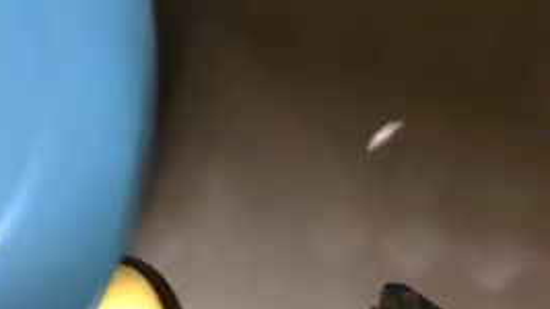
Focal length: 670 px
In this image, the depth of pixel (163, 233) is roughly 17 cm.
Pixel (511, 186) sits 16 cm from the camera.
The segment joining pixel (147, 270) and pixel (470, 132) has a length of 8 cm.
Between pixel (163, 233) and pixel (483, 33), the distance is 9 cm.
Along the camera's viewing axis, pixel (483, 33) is 16 cm out.
